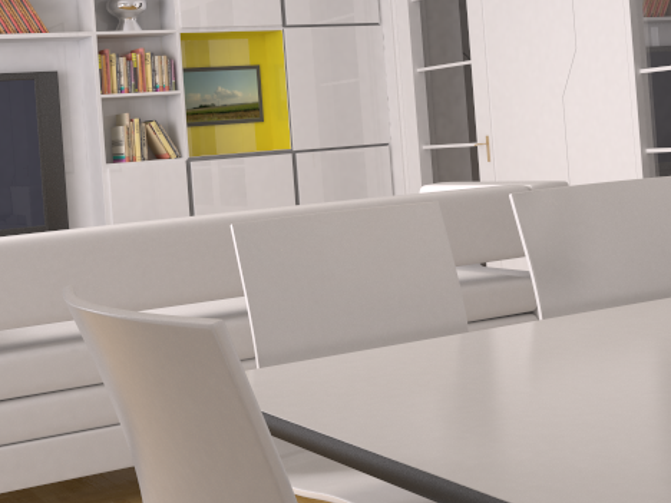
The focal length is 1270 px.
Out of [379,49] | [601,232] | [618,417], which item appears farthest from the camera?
[379,49]

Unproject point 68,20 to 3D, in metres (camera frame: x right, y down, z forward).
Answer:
(-1.68, -1.45, 7.95)

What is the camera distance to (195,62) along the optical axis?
27.4 feet

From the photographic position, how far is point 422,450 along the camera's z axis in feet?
4.75

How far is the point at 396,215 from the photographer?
8.71ft

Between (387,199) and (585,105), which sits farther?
(585,105)

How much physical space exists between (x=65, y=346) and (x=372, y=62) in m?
5.11

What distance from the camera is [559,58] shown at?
6.97m

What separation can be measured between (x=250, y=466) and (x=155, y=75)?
7.02m

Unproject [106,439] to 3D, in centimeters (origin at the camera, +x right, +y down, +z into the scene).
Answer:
(-69, 56, 394)

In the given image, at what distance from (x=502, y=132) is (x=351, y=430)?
6118mm

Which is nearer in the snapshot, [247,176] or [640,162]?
[640,162]

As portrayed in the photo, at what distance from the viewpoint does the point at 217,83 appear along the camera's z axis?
8.43 m

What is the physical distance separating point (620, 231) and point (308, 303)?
82 cm

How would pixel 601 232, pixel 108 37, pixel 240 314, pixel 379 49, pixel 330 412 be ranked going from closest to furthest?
pixel 330 412
pixel 601 232
pixel 240 314
pixel 108 37
pixel 379 49

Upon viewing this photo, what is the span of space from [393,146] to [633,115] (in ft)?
8.15

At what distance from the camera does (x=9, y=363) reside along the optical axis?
379cm

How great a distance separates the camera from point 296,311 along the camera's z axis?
2494 millimetres

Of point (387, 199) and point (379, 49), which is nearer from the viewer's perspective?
point (387, 199)

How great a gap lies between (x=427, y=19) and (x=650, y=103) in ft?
8.40

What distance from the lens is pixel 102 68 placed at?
25.7 ft

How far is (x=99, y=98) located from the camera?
7785 mm

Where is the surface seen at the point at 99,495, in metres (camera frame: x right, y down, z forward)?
(-0.75, 0.77, 4.17)
